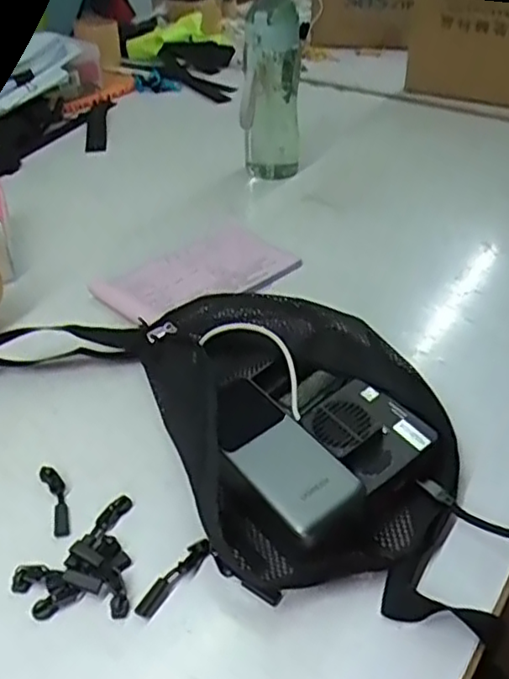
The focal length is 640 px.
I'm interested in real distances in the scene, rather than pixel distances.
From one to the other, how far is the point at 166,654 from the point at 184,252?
40.9 cm

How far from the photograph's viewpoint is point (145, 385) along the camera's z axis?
1.666 ft

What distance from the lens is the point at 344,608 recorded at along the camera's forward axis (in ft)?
1.224

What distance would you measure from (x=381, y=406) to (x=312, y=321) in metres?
0.117

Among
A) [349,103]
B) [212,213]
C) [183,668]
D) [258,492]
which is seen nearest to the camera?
[183,668]

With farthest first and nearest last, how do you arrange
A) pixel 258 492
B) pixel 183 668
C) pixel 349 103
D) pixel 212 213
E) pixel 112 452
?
pixel 349 103 → pixel 212 213 → pixel 112 452 → pixel 258 492 → pixel 183 668

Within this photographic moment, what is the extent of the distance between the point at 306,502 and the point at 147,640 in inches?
4.62

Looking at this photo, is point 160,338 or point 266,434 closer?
point 266,434

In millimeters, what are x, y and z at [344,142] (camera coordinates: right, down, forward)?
(155, -338, 1086)

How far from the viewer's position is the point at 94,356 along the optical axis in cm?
54.0

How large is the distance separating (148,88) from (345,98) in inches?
13.36

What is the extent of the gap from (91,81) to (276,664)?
94.6 cm

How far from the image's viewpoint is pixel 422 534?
0.388m

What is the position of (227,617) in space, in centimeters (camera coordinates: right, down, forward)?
(-1.6, 16.1, 37.1)

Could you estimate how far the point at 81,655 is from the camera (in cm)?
35.2

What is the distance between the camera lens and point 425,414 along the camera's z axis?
43.8cm

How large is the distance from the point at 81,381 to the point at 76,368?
1.8 centimetres

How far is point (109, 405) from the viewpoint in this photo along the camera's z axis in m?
0.501

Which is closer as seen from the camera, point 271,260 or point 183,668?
point 183,668

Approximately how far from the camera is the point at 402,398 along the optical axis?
0.445 meters

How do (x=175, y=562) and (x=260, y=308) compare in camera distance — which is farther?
(x=260, y=308)

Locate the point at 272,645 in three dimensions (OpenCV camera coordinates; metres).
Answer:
(0.010, 0.172, 0.359)

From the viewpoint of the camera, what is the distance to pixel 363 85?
3.709 ft
